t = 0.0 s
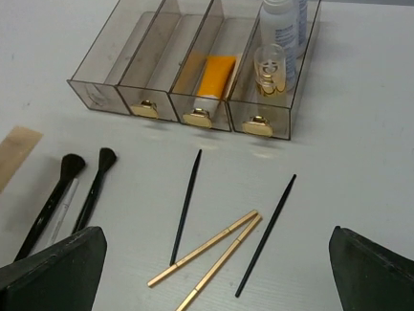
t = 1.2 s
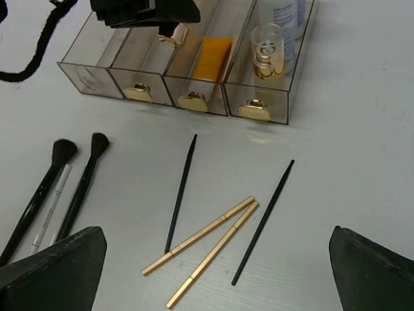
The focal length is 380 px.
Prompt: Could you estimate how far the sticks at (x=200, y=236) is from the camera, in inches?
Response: 16.7 inches.

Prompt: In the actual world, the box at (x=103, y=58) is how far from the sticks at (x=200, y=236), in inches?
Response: 13.3 inches.

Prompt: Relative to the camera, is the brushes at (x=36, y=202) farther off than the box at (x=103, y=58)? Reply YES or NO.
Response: NO.

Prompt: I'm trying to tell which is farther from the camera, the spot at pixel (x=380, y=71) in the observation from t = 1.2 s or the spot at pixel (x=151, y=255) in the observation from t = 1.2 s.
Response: The spot at pixel (x=380, y=71) in the observation from t = 1.2 s.

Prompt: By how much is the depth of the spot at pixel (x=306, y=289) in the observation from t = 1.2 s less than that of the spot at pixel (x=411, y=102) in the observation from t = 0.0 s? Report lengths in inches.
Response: 4.3 inches.

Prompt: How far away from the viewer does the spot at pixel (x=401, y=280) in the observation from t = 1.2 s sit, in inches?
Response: 3.4 inches.

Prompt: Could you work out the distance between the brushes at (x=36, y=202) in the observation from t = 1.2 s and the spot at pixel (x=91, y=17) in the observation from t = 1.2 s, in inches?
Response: 11.1 inches.

